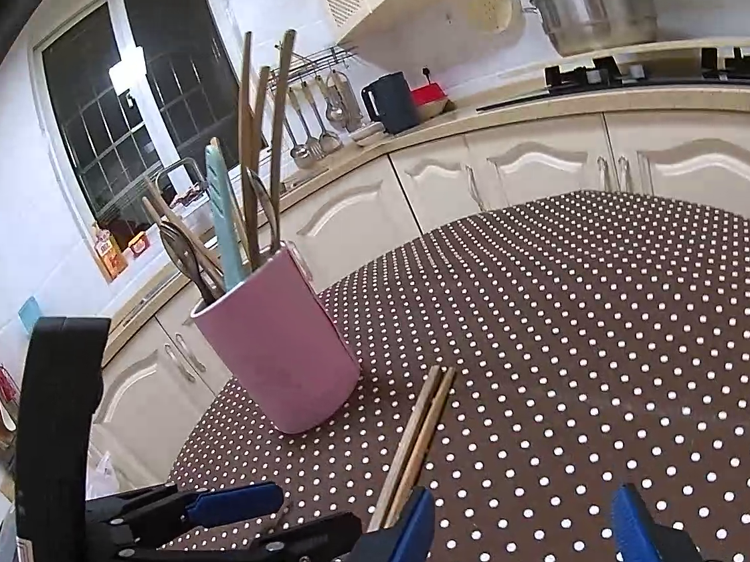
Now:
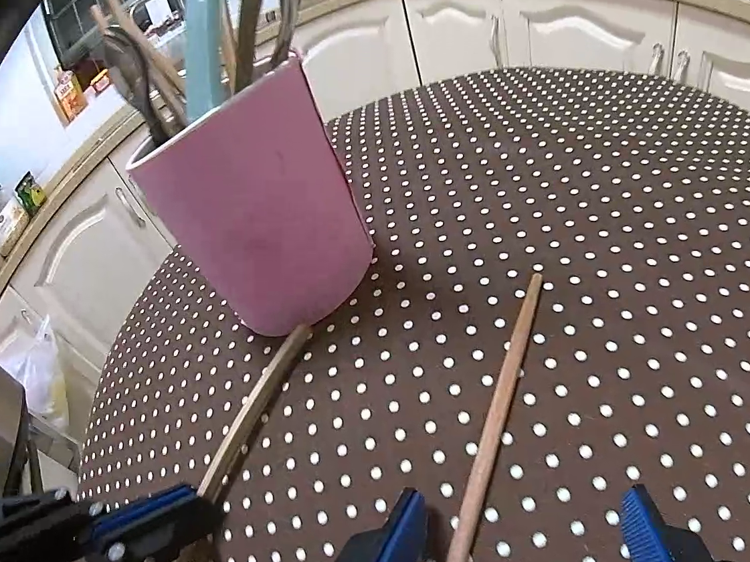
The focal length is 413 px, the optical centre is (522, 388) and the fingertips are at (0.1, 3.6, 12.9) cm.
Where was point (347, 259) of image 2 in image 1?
[338, 379]
